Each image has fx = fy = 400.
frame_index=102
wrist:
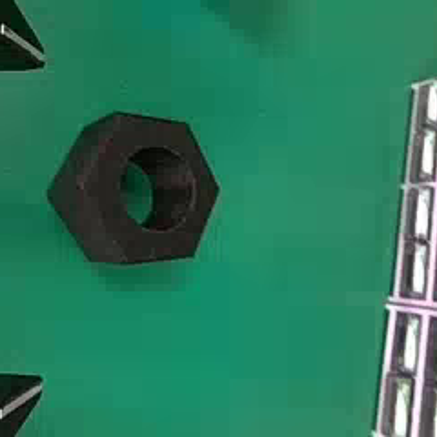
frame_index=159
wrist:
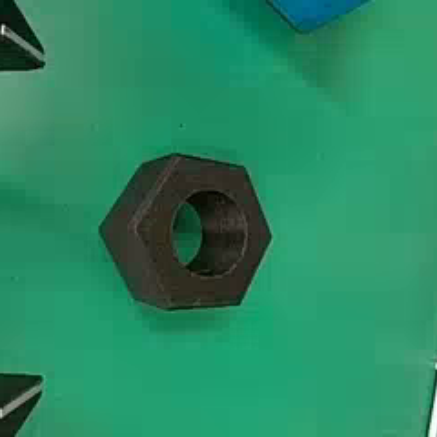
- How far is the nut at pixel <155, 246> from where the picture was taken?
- 20.2cm
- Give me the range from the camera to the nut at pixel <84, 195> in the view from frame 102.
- 20.2cm
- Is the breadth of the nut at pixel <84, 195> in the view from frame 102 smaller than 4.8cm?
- no
